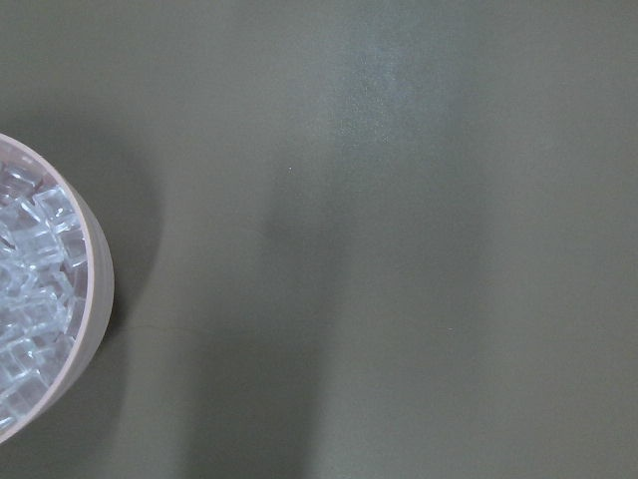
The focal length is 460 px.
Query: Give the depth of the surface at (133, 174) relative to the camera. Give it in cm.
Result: About 37.3 cm from the camera.
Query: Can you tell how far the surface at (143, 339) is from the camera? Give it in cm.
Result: Roughly 35.2 cm from the viewpoint.
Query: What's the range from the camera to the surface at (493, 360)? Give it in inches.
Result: Roughly 13.5 in.
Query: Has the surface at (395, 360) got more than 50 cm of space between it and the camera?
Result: no
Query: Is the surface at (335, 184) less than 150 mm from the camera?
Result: no
